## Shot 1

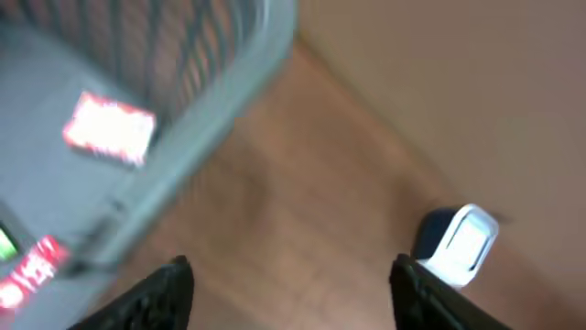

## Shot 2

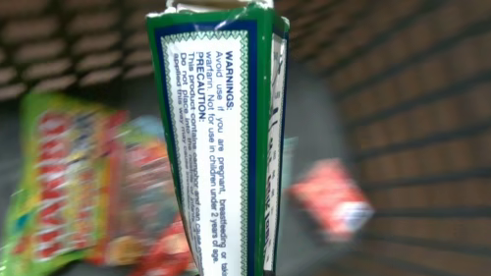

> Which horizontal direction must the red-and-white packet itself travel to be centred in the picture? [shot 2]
left
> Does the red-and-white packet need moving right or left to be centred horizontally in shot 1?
right
